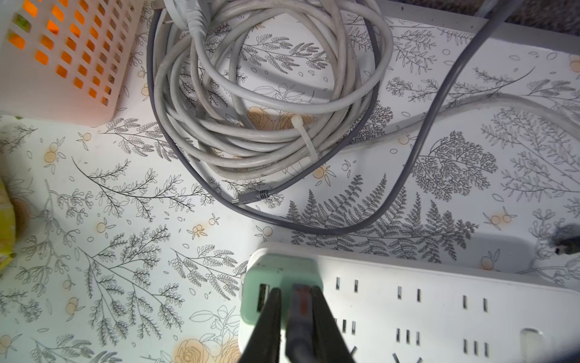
Prompt: distance gripper fingertips→the small grey connector at (250, 197)?
Response: around 4.3 in

Prompt: Could you say whether the white power strip at (439, 276) or the grey USB plug at (300, 302) is closer to the end effector tips?
Response: the grey USB plug

